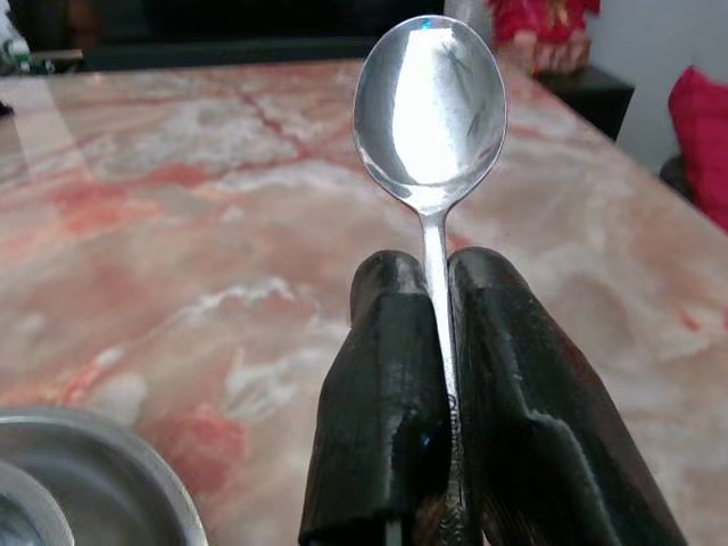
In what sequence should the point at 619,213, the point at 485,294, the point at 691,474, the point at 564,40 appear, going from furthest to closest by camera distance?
the point at 564,40, the point at 619,213, the point at 691,474, the point at 485,294

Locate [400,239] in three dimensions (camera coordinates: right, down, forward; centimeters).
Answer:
(2.8, -2.0, 33.0)

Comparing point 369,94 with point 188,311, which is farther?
point 188,311

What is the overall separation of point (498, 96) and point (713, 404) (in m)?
0.200

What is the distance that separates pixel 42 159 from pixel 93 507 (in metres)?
0.426

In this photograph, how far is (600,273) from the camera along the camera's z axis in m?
0.299

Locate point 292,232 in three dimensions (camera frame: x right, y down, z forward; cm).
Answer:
(-5.1, -2.6, 33.9)

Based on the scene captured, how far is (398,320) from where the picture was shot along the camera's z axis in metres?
0.069

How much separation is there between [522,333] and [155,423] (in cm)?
20.2

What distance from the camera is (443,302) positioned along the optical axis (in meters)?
0.093

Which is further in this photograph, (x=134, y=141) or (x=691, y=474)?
(x=134, y=141)

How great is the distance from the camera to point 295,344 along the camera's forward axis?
0.252 m

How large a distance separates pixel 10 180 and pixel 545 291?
46.6 cm

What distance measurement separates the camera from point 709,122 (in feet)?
2.544

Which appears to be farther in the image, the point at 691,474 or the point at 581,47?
the point at 581,47

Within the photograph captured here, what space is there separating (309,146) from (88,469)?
362 millimetres

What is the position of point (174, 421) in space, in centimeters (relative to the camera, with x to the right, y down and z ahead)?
(-8.8, 7.3, 21.5)

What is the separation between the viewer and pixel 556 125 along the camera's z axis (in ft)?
1.655

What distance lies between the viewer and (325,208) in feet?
1.198

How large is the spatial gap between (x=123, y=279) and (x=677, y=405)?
0.326 m

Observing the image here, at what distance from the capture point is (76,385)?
0.233m

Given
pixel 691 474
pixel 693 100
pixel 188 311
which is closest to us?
pixel 691 474

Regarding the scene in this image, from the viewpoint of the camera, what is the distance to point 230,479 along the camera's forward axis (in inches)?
7.58
